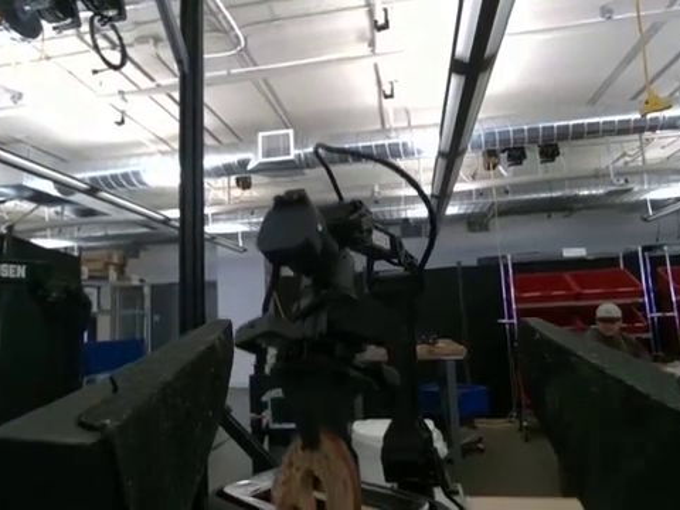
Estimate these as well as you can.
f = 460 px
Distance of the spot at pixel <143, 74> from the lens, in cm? Approx. 319.6cm
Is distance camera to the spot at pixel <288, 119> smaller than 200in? Yes
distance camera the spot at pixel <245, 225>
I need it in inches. Approx. 207.0in
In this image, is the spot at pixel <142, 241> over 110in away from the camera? Yes
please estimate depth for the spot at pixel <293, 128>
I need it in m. Approx. 4.090m
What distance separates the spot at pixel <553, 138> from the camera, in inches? Approx. 148.2in
